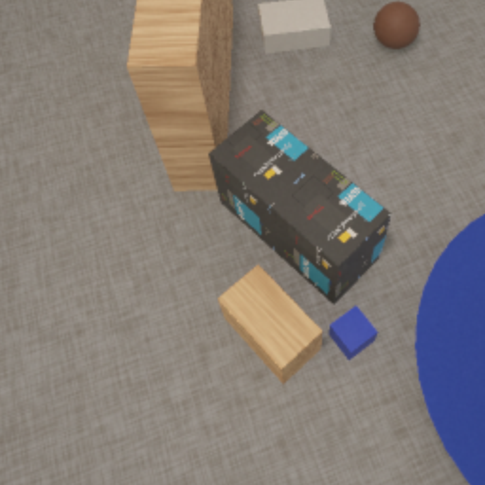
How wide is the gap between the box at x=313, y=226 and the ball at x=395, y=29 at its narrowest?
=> 15.8 cm
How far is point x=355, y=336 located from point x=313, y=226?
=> 8.4 cm
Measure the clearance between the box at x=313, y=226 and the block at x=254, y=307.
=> 2.7 cm
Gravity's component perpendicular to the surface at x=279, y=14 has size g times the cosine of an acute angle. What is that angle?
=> 0°
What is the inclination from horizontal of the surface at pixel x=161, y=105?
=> 90°
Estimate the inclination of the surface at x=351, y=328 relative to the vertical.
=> 89°
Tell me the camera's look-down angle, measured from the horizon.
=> 65°
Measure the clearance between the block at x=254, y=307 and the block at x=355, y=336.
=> 1.1 cm
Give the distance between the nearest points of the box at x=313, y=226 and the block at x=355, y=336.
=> 1.5 cm
